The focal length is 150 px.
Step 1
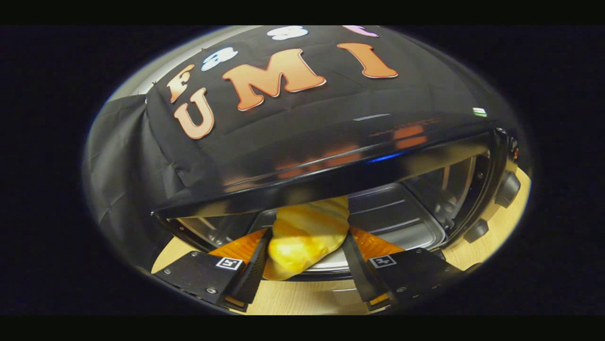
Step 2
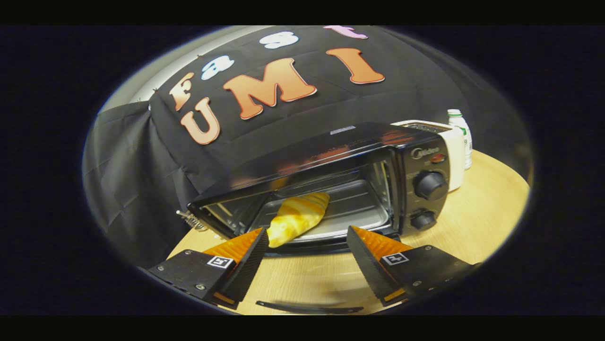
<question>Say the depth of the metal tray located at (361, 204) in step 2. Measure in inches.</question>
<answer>8.7</answer>
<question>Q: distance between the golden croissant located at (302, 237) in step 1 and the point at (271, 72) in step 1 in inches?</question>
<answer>25.9</answer>
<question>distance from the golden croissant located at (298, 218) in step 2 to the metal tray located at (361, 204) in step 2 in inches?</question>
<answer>3.9</answer>
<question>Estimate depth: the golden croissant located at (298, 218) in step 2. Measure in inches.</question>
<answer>7.8</answer>
